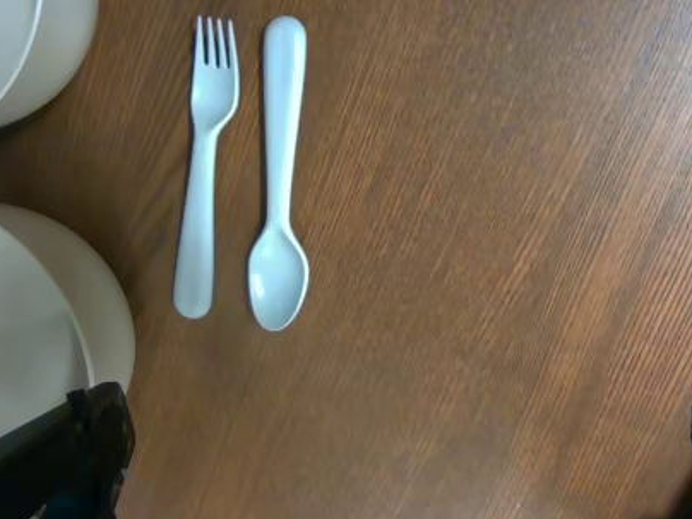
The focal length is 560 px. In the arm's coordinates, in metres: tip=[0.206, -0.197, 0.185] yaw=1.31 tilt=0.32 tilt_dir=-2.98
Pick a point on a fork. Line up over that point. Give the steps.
Fork: at (214, 98)
Spot straight below the gripper: (450, 225)
Error right in the image ≈ -0.122 m
Error up in the image ≈ 0.065 m
Image right, in the arm's axes = (cos(yaw), sin(yaw)) = (cos(1.31), sin(1.31)) = (0.258, 0.966)
Image up, in the arm's axes = (-sin(yaw), cos(yaw)) = (-0.966, 0.258)
Move = error right × image right + error up × image up = -0.122 × (0.258, 0.966) + 0.065 × (-0.966, 0.258) = (-0.094, -0.101) m
New position = tip + move = (0.206, -0.197) + (-0.094, -0.101) = (0.112, -0.298) m
Length of the move = √((-0.094)² + (-0.101)²) = 0.138 m
Already lined up (within 0.02 m)? 0.138 ≥ 0.02, so no
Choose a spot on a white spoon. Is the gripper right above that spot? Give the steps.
White spoon: at (278, 269)
Spot straight below the gripper: (450, 225)
Error right in the image ≈ -0.091 m
Error up in the image ≈ -0.025 m
Image right, in the arm's axes = (cos(yaw), sin(yaw)) = (cos(1.31), sin(1.31)) = (0.258, 0.966)
Image up, in the arm's axes = (-sin(yaw), cos(yaw)) = (-0.966, 0.258)
Move = error right × image right + error up × image up = -0.091 × (0.258, 0.966) + (-0.025) × (-0.966, 0.258) = (0.001, -0.094) m
New position = tip + move = (0.206, -0.197) + (0.001, -0.094) = (0.207, -0.291) m
Length of the move = √(0.001² + (-0.094)²) = 0.094 m
Lined up (within 0.02 m)? 0.094 ≥ 0.02, so no
